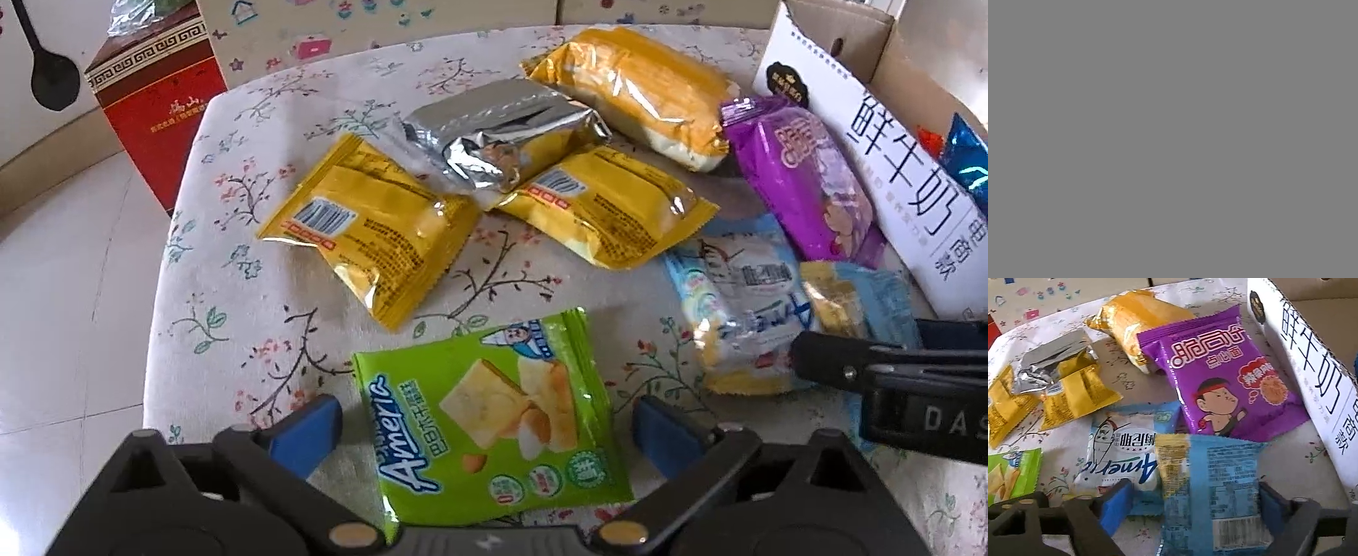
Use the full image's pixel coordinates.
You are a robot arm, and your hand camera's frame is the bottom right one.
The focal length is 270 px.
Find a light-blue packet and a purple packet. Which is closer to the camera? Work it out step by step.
Light-blue packet: pixel (1212, 494), depth: about 12.8 cm
Purple packet: pixel (1223, 382), depth: about 18.0 cm
Comparison: 12.8 < 18.0
Answer: light-blue packet
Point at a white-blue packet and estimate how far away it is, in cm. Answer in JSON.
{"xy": [1124, 450], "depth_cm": 17.6}
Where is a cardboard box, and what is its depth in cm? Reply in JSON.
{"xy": [1320, 378], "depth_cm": 15.1}
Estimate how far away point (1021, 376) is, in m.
0.217
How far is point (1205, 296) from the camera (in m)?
0.315
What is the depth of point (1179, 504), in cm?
12.7
